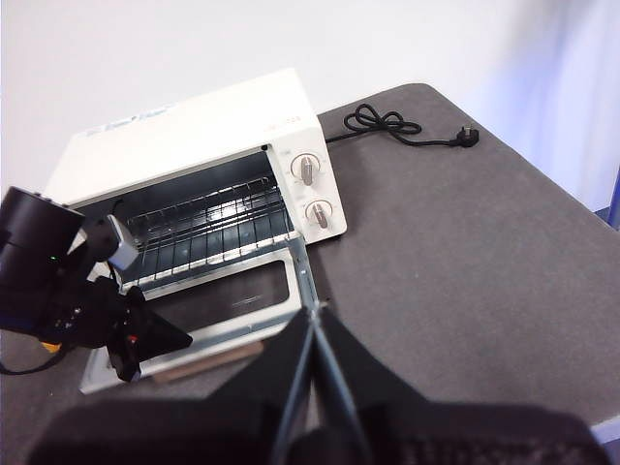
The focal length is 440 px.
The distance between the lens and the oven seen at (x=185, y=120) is 24 in.
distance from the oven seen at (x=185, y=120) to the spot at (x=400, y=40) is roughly 22 in
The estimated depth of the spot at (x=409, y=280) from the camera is 23 in.
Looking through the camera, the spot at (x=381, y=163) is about 32 in away.
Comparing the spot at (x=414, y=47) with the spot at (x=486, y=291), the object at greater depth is the spot at (x=414, y=47).
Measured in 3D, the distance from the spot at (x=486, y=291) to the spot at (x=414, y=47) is 26 in.
